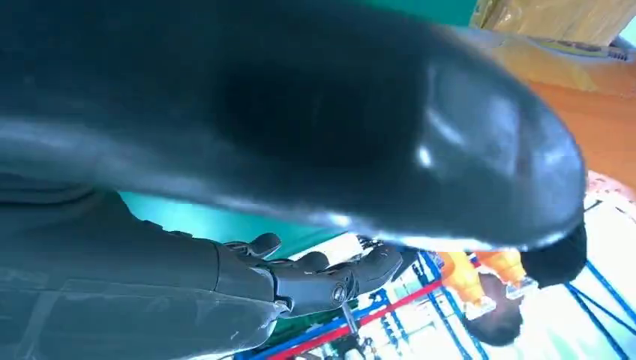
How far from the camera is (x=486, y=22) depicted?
0.351 meters
